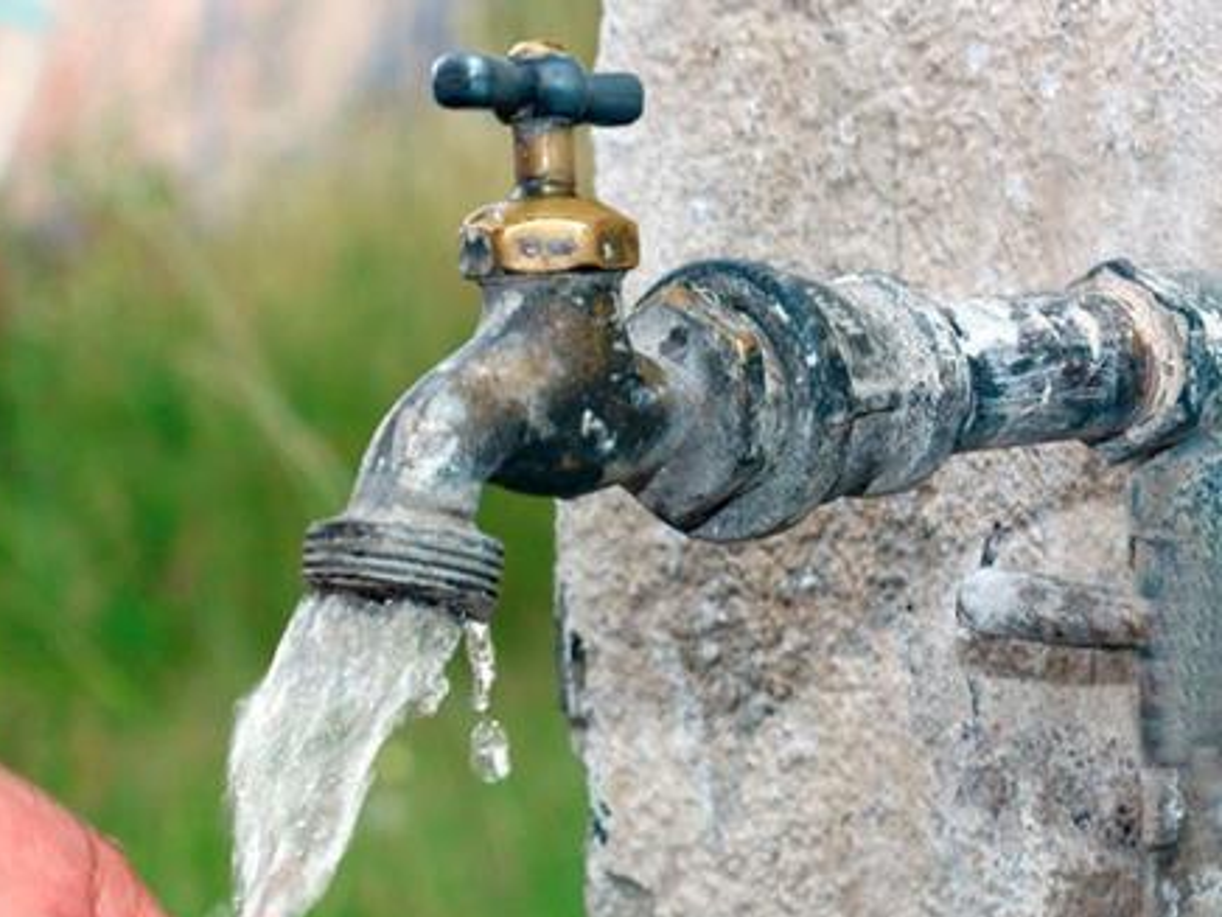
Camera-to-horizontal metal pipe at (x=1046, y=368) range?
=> About 120.7cm
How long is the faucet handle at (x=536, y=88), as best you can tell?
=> About 4.8cm
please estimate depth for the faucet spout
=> About 116.5cm
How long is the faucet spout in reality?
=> About 9.4cm
